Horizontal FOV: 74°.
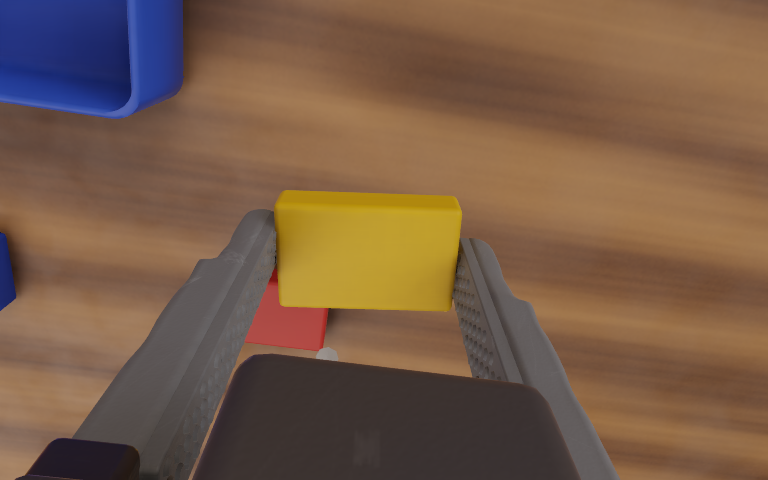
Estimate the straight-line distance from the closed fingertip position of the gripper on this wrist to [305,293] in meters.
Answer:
0.026

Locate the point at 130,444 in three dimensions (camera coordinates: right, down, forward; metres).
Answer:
(-0.037, 0.030, 0.074)

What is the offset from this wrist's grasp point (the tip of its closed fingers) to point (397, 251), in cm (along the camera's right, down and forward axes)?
(1.0, 0.1, -1.5)

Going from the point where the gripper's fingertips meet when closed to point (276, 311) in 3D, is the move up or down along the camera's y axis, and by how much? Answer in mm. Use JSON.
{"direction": "down", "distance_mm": 31}

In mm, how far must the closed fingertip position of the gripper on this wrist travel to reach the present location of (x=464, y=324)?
45

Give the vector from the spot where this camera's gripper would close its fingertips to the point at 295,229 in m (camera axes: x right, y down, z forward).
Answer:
(-0.021, -0.005, -0.018)

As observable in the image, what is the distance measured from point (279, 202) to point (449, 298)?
0.200 ft

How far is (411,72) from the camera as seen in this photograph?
8.04 inches

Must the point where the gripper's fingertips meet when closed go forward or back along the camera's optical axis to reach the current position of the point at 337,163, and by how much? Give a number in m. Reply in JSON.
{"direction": "forward", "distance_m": 0.051}

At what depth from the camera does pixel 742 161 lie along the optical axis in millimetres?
220

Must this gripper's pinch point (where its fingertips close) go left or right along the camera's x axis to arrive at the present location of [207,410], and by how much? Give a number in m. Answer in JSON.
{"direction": "left", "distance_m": 0.029}

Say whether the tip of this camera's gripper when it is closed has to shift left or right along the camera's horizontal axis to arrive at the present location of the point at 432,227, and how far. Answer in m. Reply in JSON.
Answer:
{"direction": "right", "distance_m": 0.020}

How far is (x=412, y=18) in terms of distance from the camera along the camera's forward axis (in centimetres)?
19.6

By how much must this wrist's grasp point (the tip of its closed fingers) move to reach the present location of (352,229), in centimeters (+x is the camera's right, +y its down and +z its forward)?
(-0.4, -0.5, -1.8)

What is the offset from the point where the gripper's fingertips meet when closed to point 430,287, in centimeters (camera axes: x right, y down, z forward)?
(2.0, 1.3, -0.9)

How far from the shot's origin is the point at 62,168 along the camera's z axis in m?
0.220

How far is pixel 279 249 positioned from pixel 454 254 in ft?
0.175

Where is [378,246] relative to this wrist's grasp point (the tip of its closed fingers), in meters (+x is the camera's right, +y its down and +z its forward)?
(0.004, 0.000, -0.015)

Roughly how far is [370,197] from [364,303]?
0.034m

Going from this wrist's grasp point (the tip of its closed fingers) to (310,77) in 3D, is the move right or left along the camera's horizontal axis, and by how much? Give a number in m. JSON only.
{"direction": "left", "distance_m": 0.024}
